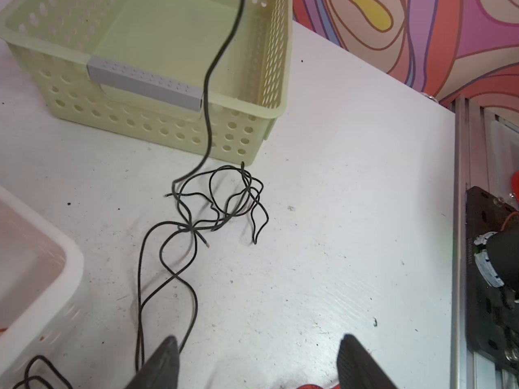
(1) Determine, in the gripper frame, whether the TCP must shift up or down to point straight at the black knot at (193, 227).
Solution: down
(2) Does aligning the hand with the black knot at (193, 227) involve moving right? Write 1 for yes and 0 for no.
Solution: 0
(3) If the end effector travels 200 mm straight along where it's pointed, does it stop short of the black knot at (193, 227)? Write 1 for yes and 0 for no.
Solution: 0
